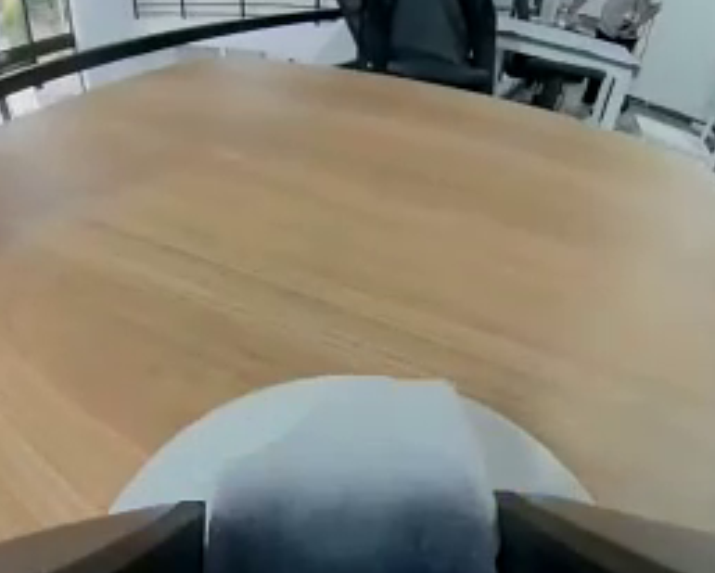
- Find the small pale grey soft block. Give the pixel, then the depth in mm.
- (349, 554), 79 millimeters
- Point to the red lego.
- I don't see a red lego.
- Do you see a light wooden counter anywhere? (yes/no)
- yes
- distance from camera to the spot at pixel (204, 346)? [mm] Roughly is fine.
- Depth: 170 millimeters.
